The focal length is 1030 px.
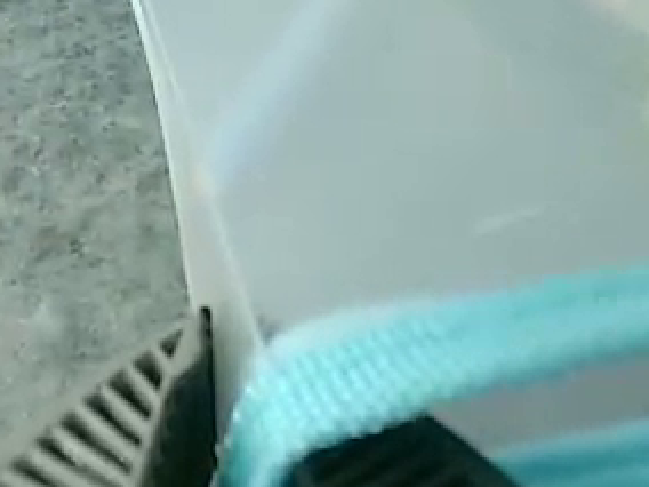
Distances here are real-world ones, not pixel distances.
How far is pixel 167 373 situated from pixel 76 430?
0.014 m

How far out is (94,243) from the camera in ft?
0.759

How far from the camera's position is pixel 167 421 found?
110 millimetres

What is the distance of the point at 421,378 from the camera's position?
0.352 ft

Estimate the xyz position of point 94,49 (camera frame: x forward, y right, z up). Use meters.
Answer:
(0.267, -0.060, 0.051)

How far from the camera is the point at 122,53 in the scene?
10.42 inches

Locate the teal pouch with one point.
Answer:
[462, 120]

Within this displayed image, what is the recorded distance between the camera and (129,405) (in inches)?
4.42

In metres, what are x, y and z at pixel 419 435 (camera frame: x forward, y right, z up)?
(0.108, 0.010, -0.020)

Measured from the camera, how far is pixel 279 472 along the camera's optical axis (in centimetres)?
10.7

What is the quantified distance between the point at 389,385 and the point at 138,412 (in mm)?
27

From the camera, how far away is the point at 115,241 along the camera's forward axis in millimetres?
231

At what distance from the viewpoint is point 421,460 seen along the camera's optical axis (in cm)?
10.5

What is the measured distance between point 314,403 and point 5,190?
0.159 metres
